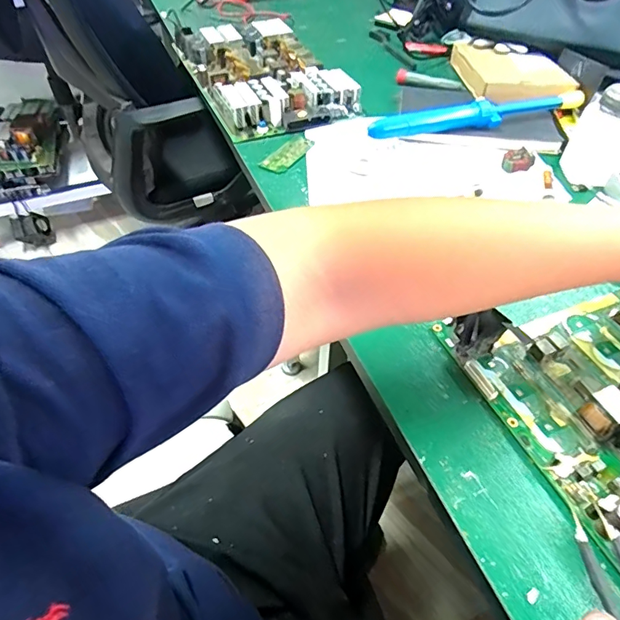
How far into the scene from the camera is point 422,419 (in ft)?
1.115

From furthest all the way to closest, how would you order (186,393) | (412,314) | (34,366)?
1. (412,314)
2. (186,393)
3. (34,366)

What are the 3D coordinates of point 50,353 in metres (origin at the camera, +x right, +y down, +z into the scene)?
(-0.096, 0.016, 0.169)

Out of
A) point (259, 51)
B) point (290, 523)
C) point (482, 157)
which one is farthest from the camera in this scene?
point (259, 51)

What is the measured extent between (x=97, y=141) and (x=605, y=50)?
1145 millimetres

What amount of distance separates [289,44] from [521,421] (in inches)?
27.67

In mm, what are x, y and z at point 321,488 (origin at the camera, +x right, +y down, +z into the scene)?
(13, 201, 514)

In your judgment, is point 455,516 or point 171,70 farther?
point 171,70

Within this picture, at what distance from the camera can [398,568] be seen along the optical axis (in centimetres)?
98.4

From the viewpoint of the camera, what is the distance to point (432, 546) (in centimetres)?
97.9

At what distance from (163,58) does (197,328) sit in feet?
4.564

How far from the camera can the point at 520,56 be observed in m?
0.736

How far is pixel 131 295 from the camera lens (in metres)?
0.187

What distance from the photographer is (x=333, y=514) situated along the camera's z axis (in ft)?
1.669

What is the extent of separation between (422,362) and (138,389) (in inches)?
9.61

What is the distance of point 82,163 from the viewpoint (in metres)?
1.703

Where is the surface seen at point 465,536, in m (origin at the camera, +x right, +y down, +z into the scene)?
(0.097, 0.141, 0.285)

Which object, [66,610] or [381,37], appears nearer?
[66,610]

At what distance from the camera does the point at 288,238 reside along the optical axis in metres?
0.240

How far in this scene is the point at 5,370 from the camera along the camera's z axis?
15.9 centimetres

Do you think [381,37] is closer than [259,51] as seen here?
No

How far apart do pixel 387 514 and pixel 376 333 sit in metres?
0.802

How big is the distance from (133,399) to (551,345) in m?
0.323
